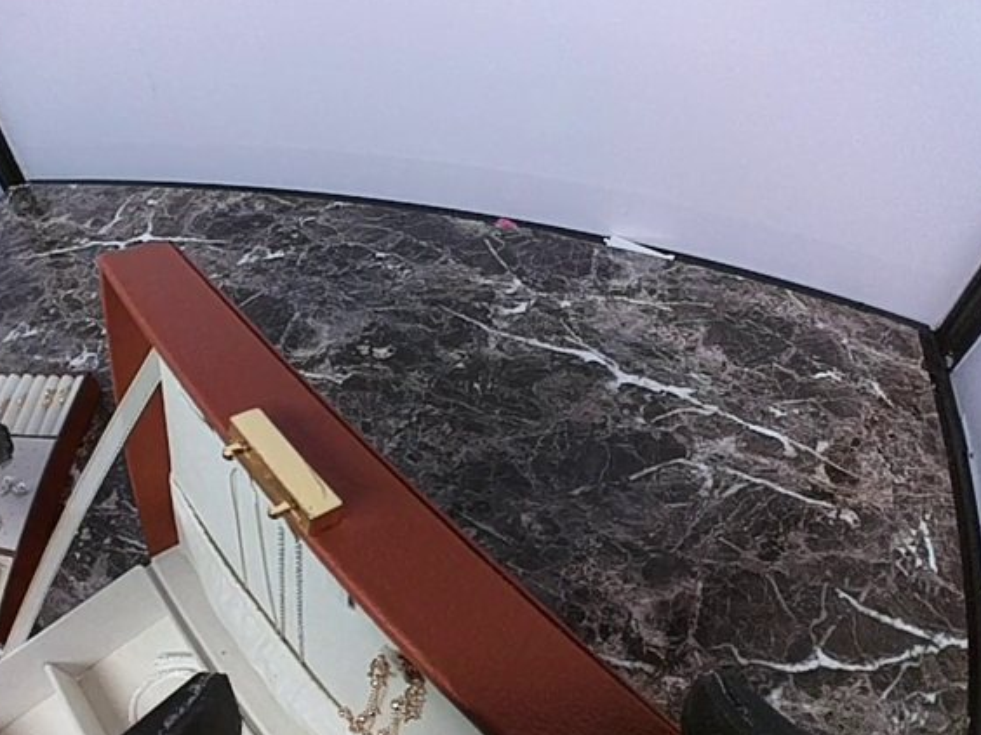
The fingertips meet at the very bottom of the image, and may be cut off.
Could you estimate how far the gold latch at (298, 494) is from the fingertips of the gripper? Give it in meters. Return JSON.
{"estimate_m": 0.054}
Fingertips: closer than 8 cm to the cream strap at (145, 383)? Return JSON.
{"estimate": false}
